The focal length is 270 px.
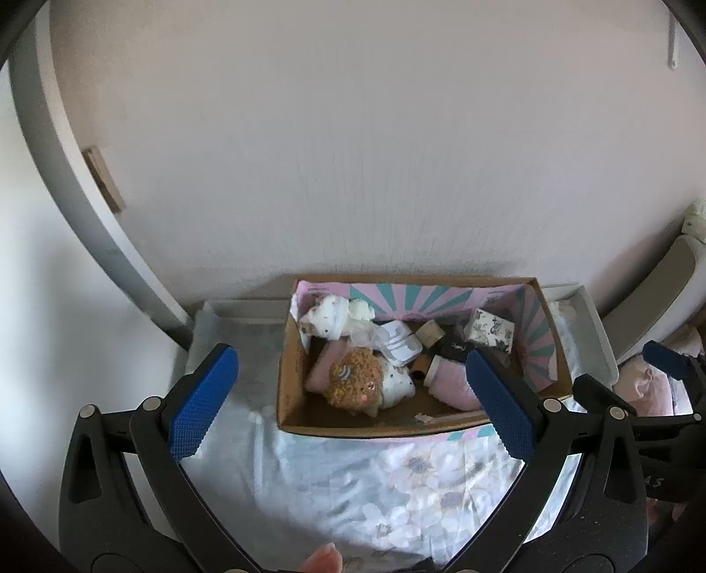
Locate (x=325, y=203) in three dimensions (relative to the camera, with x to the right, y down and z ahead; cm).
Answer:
(-2.4, -7.1, 24.9)

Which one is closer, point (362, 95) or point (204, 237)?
point (362, 95)

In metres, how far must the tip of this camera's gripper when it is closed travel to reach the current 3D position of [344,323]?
0.171

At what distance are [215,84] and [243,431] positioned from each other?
37.4cm

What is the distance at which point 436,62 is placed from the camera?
0.140m

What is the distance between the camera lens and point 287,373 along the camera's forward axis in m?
0.249

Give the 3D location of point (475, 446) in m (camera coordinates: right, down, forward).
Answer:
(0.155, 0.209, 0.269)

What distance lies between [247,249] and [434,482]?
0.358 metres

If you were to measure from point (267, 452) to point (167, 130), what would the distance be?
36.7 cm

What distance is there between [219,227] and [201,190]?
0.048 meters

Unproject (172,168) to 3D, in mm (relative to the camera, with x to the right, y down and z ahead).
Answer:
(-163, -101, 195)

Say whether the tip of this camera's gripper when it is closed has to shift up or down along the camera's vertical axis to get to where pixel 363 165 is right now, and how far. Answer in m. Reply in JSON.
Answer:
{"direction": "up", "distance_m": 0.131}

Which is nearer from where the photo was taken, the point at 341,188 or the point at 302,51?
the point at 302,51

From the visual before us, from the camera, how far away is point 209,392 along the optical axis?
80 millimetres

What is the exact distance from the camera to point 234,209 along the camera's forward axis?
24.4cm

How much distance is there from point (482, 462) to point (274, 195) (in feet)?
1.275

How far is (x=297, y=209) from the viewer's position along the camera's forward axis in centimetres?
25.3

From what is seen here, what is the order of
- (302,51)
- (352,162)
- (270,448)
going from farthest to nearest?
(270,448) > (352,162) > (302,51)

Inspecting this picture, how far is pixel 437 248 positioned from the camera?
0.959 ft

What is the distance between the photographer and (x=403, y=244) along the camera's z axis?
289 millimetres

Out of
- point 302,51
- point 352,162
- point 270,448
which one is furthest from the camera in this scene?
point 270,448

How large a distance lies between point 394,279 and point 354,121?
0.577ft

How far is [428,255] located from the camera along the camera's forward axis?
29.9 cm

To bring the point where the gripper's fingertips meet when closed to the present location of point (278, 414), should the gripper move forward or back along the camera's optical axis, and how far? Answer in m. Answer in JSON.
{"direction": "forward", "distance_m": 0.089}

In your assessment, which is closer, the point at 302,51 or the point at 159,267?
the point at 302,51

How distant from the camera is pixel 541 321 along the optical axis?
29.5cm

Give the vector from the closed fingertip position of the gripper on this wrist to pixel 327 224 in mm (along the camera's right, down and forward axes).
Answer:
(-24, -90, 138)
